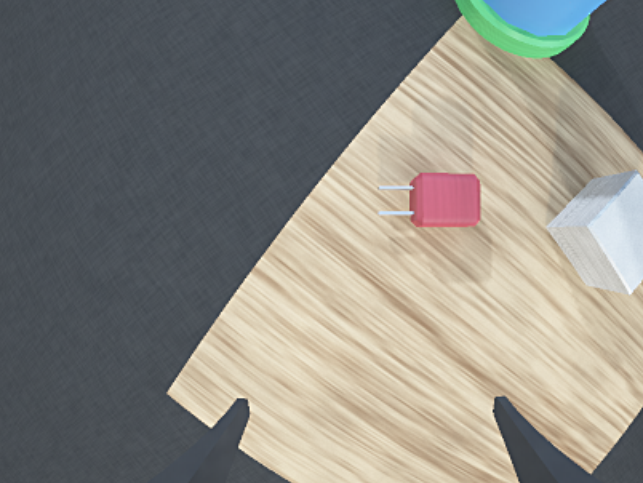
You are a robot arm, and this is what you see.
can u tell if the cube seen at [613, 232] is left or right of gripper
Right for the cube seen at [613, 232].
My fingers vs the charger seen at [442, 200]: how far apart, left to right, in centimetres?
3 centimetres right, more or less.
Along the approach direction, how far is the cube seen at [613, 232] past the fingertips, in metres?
Estimated 0.08 metres.
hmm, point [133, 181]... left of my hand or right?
Easy: left.
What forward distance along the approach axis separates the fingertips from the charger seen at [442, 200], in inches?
The charger seen at [442, 200] is 4 inches ahead.
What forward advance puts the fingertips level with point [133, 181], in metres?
Something like 0.12 metres.
